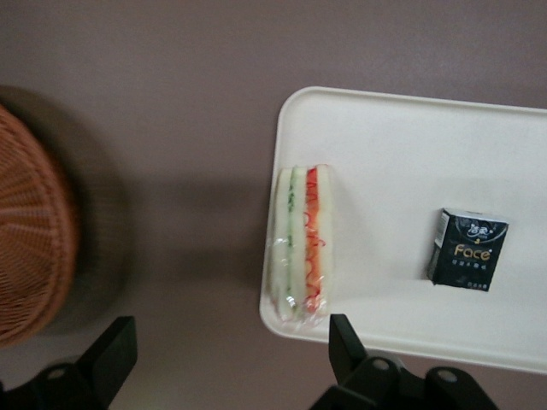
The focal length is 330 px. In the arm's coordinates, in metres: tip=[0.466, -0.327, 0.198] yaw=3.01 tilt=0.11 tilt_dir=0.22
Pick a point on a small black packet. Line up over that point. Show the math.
Small black packet: at (467, 249)
Going straight down, the gripper lands at: (279, 231)
Gap right in the picture ~ 0.177 m
Gap up in the picture ~ -0.017 m
Picture right, in the arm's axes = (cos(yaw), sin(yaw)) = (cos(3.01), sin(3.01)) = (-0.991, 0.131)
Picture up, in the arm's axes = (-sin(yaw), cos(yaw)) = (-0.131, -0.991)
Move = gap right * picture right + gap up * picture up = 0.177 * (-0.991, 0.131) + (-0.017) * (-0.131, -0.991) = (-0.173, 0.040) m
Goal = tip + move = (0.466, -0.327) + (-0.173, 0.040) = (0.293, -0.287) m
Length of the move = sqrt((-0.173)**2 + 0.040**2) = 0.178 m
Lined up to begin with (within 0.02 m)? 0.178 >= 0.02, so no
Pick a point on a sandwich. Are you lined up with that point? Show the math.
Sandwich: at (299, 245)
Going straight down, the gripper lands at: (279, 231)
Gap right in the picture ~ 0.020 m
Gap up in the picture ~ -0.011 m
Picture right, in the arm's axes = (cos(yaw), sin(yaw)) = (cos(3.01), sin(3.01)) = (-0.991, 0.131)
Picture up, in the arm's axes = (-sin(yaw), cos(yaw)) = (-0.131, -0.991)
Move = gap right * picture right + gap up * picture up = 0.020 * (-0.991, 0.131) + (-0.011) * (-0.131, -0.991) = (-0.018, 0.014) m
Goal = tip + move = (0.466, -0.327) + (-0.018, 0.014) = (0.448, -0.313) m
Length of the move = sqrt((-0.018)**2 + 0.014**2) = 0.023 m
Lined up (within 0.02 m)? 0.023 >= 0.02, so no
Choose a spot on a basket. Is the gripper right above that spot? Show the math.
Basket: at (30, 248)
Going straight down, the gripper lands at: (279, 231)
Gap right in the picture ~ -0.280 m
Gap up in the picture ~ -0.031 m
Picture right, in the arm's axes = (cos(yaw), sin(yaw)) = (cos(3.01), sin(3.01)) = (-0.991, 0.131)
Picture up, in the arm's axes = (-sin(yaw), cos(yaw)) = (-0.131, -0.991)
Move = gap right * picture right + gap up * picture up = -0.280 * (-0.991, 0.131) + (-0.031) * (-0.131, -0.991) = (0.282, -0.006) m
Goal = tip + move = (0.466, -0.327) + (0.282, -0.006) = (0.748, -0.333) m
Length of the move = sqrt(0.282**2 + (-0.006)**2) = 0.282 m
Lined up (within 0.02 m)? 0.282 >= 0.02, so no
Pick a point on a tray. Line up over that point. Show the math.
Tray: at (402, 137)
Going straight down, the gripper lands at: (279, 231)
Gap right in the picture ~ 0.117 m
Gap up in the picture ~ 0.087 m
Picture right, in the arm's axes = (cos(yaw), sin(yaw)) = (cos(3.01), sin(3.01)) = (-0.991, 0.131)
Picture up, in the arm's axes = (-sin(yaw), cos(yaw)) = (-0.131, -0.991)
Move = gap right * picture right + gap up * picture up = 0.117 * (-0.991, 0.131) + 0.087 * (-0.131, -0.991) = (-0.127, -0.071) m
Goal = tip + move = (0.466, -0.327) + (-0.127, -0.071) = (0.339, -0.398) m
Length of the move = sqrt((-0.127)**2 + (-0.071)**2) = 0.145 m
Lined up to begin with (within 0.02 m)? 0.145 >= 0.02, so no
